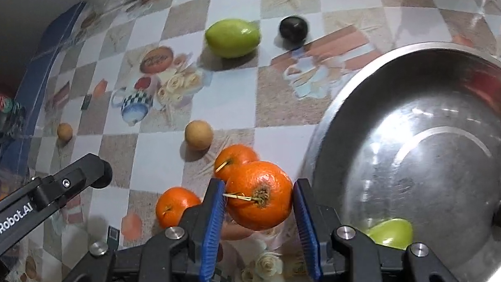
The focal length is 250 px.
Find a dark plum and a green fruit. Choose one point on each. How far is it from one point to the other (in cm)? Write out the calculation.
Dark plum: at (294, 29), depth ~ 22.1 cm
Green fruit: at (391, 232), depth ~ 13.2 cm
Gap in the image plane ~ 16.4 cm
Depth gap = 22.1 - 13.2 = 8.9 cm
Distance = sqrt(gap in the image plane**2 + depth gap**2) = sqrt(16.4**2 + 8.9**2) = 18.7 cm
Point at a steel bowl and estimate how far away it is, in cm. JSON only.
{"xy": [458, 223], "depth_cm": 13.7}
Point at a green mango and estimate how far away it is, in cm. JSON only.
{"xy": [232, 37], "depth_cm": 22.4}
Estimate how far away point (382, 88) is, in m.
0.18
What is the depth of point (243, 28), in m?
0.22
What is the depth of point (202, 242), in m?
0.08
